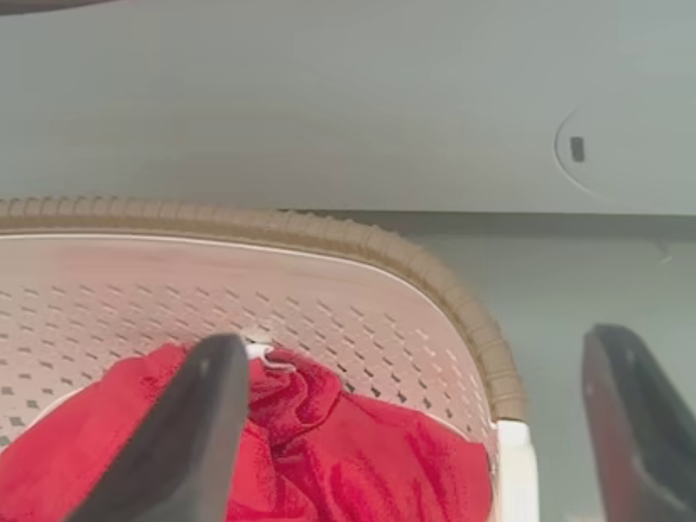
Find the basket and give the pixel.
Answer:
[83, 212]

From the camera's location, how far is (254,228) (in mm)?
244

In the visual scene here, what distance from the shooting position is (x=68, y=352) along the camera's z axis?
0.329m

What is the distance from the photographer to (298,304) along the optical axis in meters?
0.274

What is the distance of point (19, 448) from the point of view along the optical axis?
33.2 centimetres

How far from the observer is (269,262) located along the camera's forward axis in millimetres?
254

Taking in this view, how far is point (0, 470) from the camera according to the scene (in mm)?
334

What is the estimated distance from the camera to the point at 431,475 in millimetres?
292
